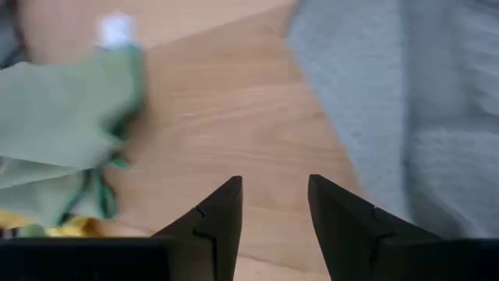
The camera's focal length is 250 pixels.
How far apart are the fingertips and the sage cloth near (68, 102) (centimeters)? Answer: 25.6 centimeters
